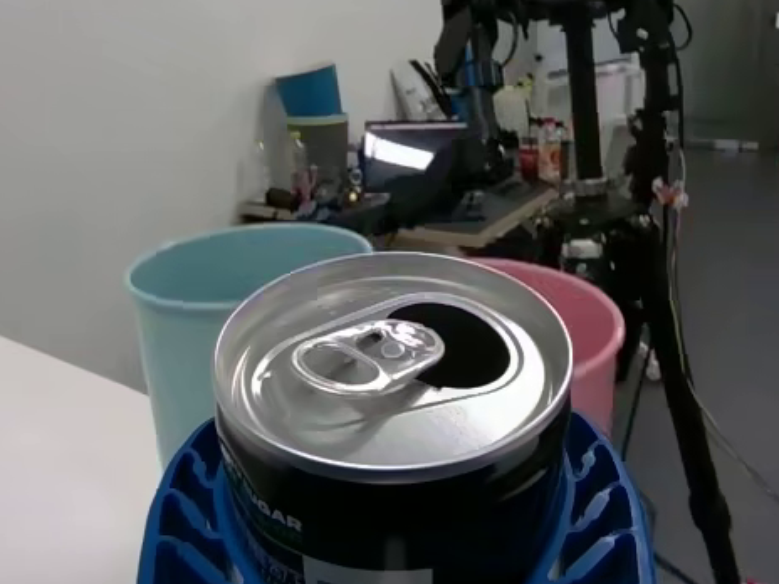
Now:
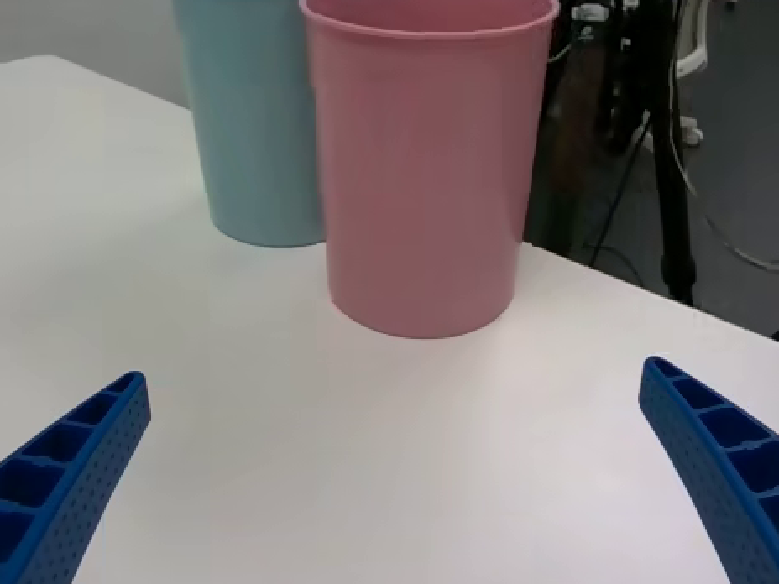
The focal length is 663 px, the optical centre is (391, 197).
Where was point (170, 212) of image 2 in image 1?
[126, 564]
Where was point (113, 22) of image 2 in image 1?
[57, 267]
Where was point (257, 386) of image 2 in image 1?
out of view
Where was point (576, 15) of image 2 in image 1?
[568, 253]
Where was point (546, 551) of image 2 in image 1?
out of view
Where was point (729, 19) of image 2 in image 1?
hidden
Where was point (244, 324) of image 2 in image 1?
out of view
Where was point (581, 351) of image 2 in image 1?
out of view
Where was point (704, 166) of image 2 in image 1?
hidden
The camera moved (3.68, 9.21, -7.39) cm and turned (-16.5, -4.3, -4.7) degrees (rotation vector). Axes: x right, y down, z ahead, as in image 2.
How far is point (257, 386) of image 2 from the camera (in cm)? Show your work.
Same point in image 1: out of view, so can't triangulate
Depth by eye ≈ 42.9 cm
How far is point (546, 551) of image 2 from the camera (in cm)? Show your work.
Same point in image 1: out of view, so can't triangulate
Depth by eye ≈ 33.1 cm
